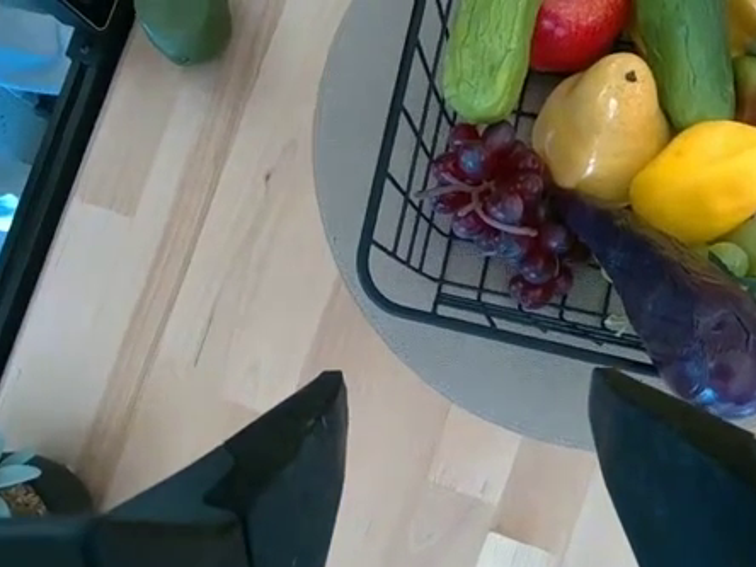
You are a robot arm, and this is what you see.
- Is the green fruit at (486,70) right of the gripper or left of it?
A: right
B: left
- A: right
- How far is the basket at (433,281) beyond where the jaws currently end, along the gripper axis?
A: 23 centimeters
B: 40 centimeters
- A: 23 centimeters
- How much reach is still needed along the approach axis to get level with the green fruit at (486,70)?
A: 12 centimeters
B: 8 centimeters
C: 18 centimeters
- C: 18 centimeters
